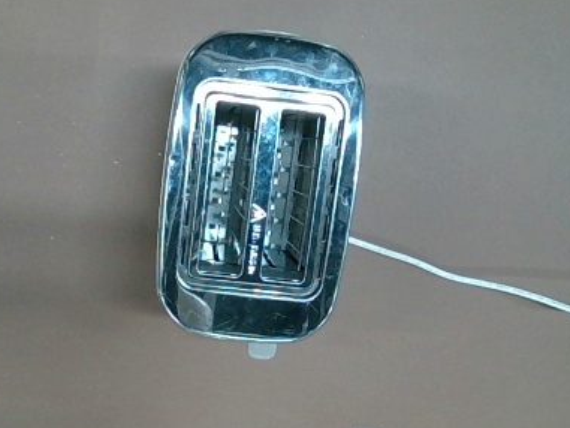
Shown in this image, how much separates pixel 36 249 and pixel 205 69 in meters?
0.310

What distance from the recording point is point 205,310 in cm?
46.7

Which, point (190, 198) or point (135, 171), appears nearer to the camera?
point (190, 198)

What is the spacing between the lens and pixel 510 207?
27.24 inches

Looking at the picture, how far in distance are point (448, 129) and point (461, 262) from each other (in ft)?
0.503

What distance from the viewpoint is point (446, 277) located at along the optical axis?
27.10 inches

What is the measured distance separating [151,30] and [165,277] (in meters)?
0.290

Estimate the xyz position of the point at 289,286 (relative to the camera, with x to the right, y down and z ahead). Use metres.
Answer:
(0.003, 0.060, 0.480)

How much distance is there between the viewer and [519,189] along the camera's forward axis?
69.1cm

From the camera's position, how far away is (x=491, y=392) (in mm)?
715

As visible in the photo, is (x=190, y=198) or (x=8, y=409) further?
(x=8, y=409)

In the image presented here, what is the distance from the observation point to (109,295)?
0.632m

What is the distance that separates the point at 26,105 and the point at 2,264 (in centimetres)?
17.6

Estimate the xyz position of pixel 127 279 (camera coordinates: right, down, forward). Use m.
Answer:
(-0.176, 0.073, 0.633)

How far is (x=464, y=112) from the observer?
26.39 inches

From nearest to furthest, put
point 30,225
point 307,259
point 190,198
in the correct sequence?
1. point 190,198
2. point 307,259
3. point 30,225

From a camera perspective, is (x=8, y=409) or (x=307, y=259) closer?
(x=307, y=259)

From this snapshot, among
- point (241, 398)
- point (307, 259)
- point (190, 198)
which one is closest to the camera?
point (190, 198)

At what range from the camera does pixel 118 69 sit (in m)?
0.606

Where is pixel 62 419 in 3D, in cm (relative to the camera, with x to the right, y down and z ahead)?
(-25.8, 23.9, 63.9)

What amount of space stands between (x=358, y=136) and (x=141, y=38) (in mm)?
279

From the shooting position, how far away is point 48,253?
0.617m

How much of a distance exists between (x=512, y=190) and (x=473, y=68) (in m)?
0.146
